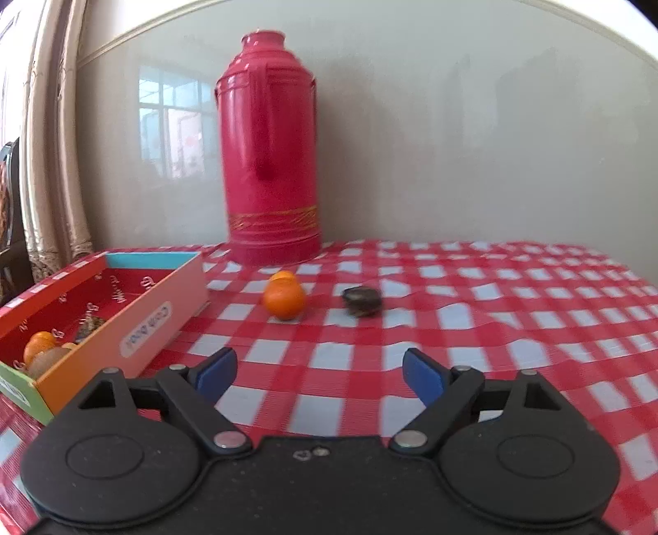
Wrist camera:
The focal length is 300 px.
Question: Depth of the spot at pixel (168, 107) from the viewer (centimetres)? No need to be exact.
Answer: Roughly 50 centimetres

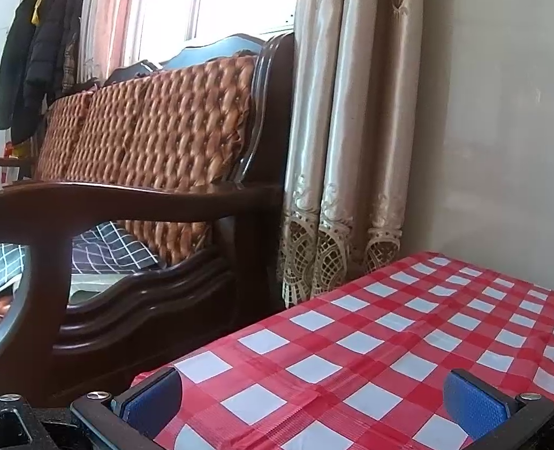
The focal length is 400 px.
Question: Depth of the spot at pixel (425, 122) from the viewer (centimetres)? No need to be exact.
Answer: Roughly 67 centimetres

